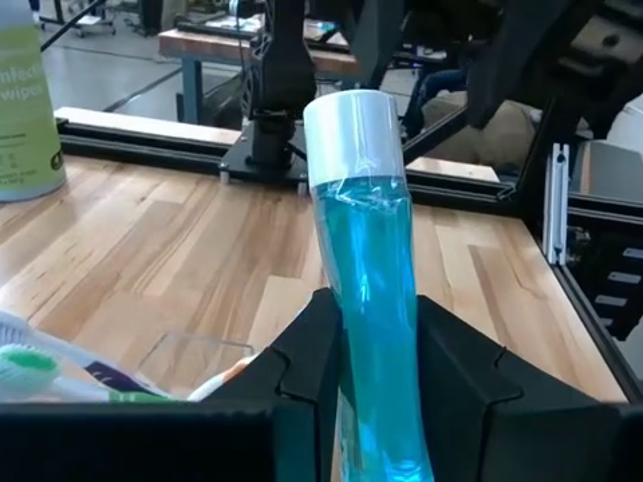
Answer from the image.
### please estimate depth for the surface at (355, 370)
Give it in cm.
It's roughly 9.1 centimetres from the lens.

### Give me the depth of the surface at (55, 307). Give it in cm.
I'd estimate 37.3 centimetres.

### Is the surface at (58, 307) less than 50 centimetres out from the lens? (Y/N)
Y.

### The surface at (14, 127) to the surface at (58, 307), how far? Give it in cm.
Roughly 22.8 centimetres in a straight line.

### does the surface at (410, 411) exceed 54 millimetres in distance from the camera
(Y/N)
Y.

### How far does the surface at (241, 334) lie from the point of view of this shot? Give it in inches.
14.5 inches, roughly.

